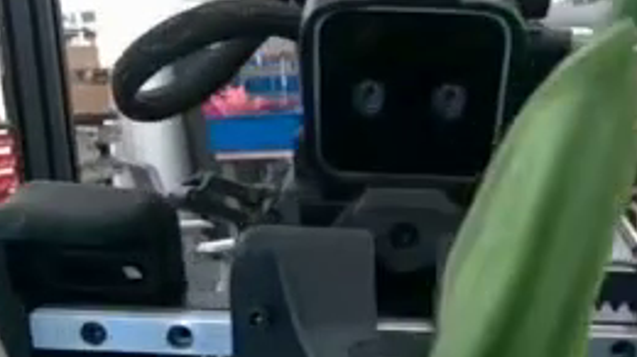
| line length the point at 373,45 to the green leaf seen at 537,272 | 97 millimeters |
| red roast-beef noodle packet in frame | 0 |
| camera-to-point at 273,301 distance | 142 millimeters |
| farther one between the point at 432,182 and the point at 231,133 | The point at 231,133 |
